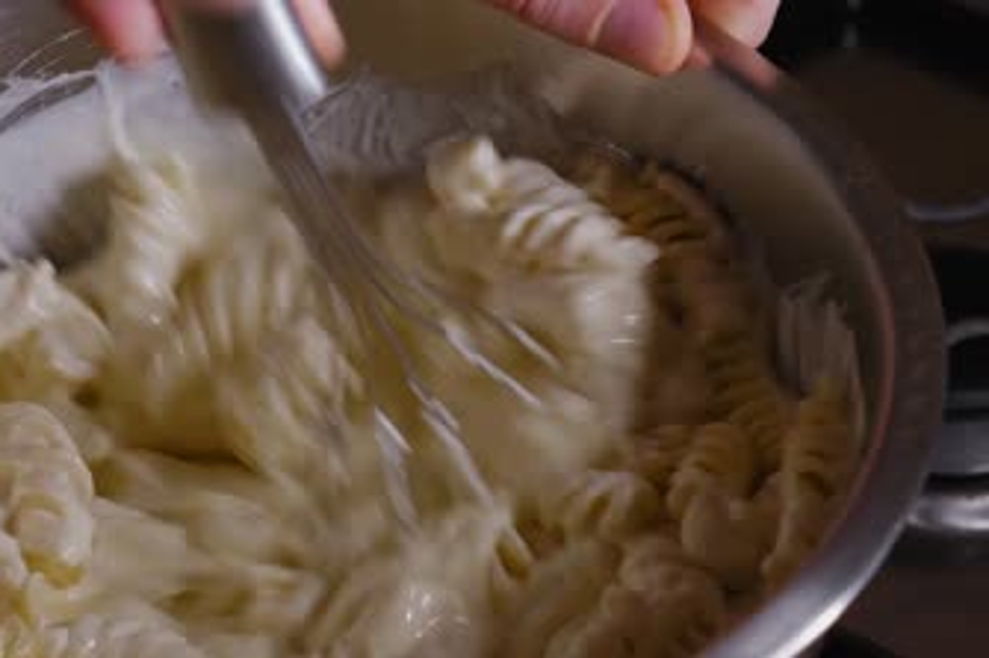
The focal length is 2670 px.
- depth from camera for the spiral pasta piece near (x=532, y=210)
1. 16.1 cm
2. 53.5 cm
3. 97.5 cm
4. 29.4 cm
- 2. 53.5 cm
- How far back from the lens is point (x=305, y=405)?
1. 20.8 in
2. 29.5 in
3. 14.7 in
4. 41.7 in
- 1. 20.8 in
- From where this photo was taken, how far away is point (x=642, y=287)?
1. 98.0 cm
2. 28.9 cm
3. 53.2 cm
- 3. 53.2 cm
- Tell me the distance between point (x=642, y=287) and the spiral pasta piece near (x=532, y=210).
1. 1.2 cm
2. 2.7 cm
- 2. 2.7 cm
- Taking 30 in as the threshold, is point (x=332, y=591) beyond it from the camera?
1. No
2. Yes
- 1. No
